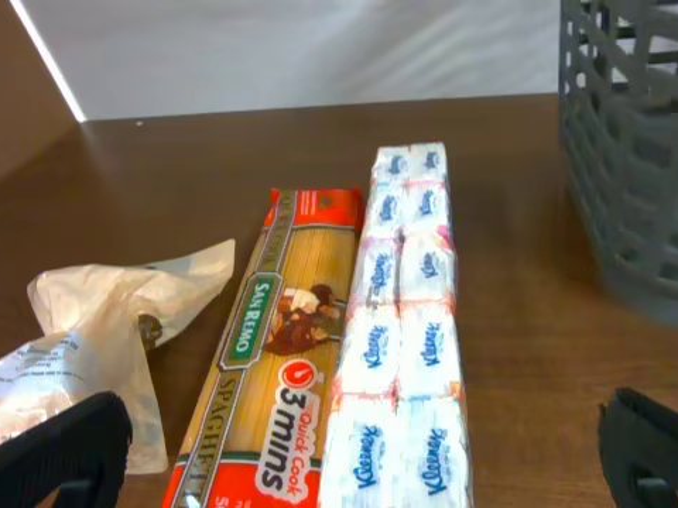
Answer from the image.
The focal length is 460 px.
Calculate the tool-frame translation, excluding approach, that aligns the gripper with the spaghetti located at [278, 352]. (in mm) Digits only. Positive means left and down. [56, 92]
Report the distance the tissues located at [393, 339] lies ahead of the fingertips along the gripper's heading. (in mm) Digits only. 102
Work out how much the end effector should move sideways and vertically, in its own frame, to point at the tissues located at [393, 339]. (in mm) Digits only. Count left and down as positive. [-7, 55]
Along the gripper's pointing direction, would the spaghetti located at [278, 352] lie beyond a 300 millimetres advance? No
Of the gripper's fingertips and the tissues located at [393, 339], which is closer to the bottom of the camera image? The gripper's fingertips
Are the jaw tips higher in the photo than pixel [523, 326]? No
